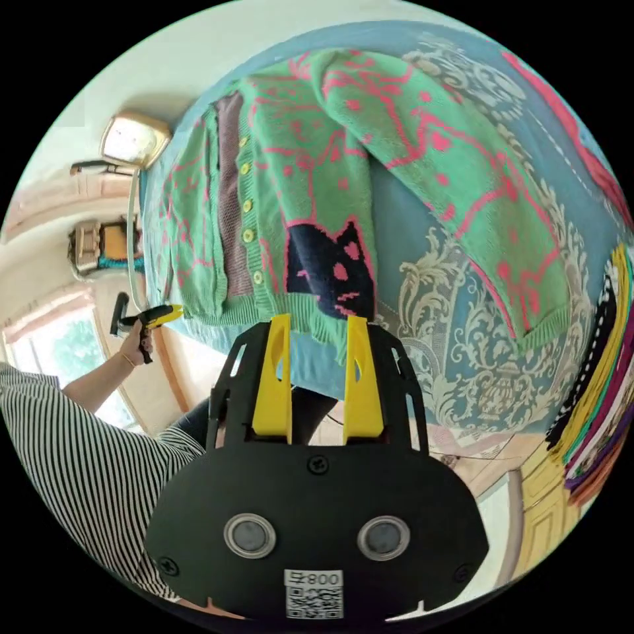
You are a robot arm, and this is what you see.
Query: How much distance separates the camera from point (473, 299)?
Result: around 19.4cm
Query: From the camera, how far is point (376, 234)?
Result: around 23.7cm
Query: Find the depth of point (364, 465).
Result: around 4.4cm
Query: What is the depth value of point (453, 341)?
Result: around 22.1cm
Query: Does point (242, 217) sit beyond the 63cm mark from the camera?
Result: no
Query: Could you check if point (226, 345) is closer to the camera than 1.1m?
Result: yes
